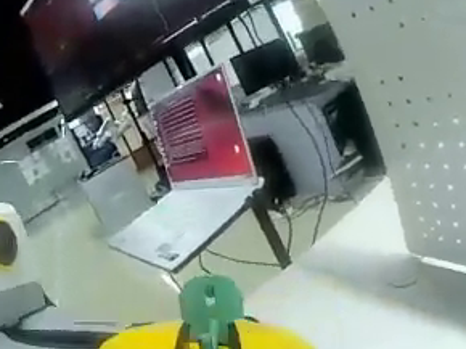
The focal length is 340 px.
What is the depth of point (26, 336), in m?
0.129
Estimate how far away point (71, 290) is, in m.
3.001
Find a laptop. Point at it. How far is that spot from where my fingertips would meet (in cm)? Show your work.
Where the fingertips would meet: at (232, 300), depth ≈ 12.8 cm
Laptop: at (200, 135), depth ≈ 75.7 cm
Forward = object depth − fingertip depth = 75.7 − 12.8 = 62.9 cm
Right of the fingertips ≈ -2.0 cm
Down from the fingertips ≈ -11.3 cm
Distance = √(forward² + right² + down²) = √(62.9² + (-2.0)² + (-11.3)²) = 63.9 cm
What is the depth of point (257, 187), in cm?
65.2
